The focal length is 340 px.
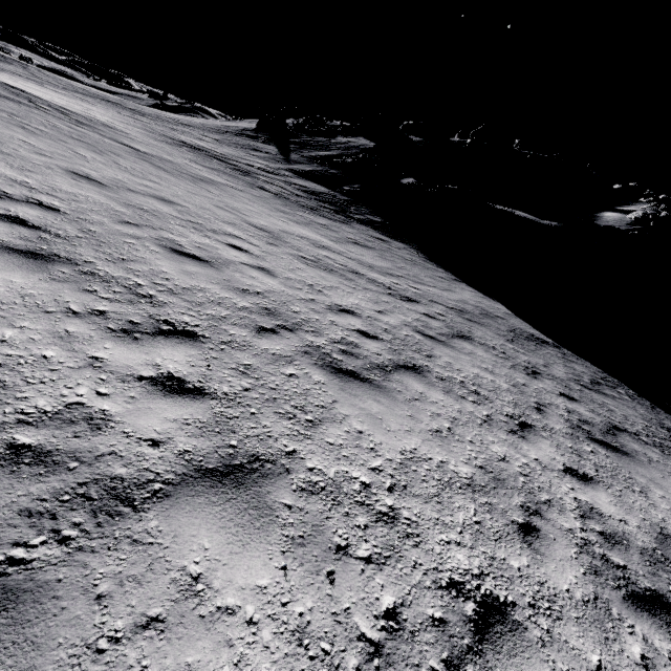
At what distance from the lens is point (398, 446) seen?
13.1 feet

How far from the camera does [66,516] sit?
2000 mm

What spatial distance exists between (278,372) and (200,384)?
1.04 meters

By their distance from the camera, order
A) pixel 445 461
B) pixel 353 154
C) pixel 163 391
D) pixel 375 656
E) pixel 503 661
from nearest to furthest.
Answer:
1. pixel 375 656
2. pixel 503 661
3. pixel 163 391
4. pixel 445 461
5. pixel 353 154

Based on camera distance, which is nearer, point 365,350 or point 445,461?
point 445,461

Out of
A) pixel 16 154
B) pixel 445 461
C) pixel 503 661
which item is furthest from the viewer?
pixel 16 154

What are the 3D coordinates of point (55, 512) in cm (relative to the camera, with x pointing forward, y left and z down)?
(200, 167, 105)

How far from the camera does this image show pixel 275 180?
22359mm

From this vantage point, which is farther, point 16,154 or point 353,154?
point 353,154

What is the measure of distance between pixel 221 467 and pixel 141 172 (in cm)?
1210

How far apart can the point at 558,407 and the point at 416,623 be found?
7.11 meters

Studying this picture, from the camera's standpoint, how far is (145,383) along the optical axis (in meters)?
3.21

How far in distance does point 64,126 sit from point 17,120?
236 cm

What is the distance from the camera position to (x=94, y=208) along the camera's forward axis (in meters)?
6.75

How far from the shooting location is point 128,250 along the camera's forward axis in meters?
5.72

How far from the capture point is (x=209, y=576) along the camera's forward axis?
2.03 metres

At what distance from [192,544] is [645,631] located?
13.3 feet

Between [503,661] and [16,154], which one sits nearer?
[503,661]

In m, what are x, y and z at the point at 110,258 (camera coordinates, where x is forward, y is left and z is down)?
(5.19, 3.48, -1.19)

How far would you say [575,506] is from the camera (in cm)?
436

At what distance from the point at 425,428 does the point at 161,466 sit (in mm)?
3264

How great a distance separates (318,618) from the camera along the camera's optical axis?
207 cm

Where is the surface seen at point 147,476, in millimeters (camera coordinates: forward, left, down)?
(2416, 1355, 1015)
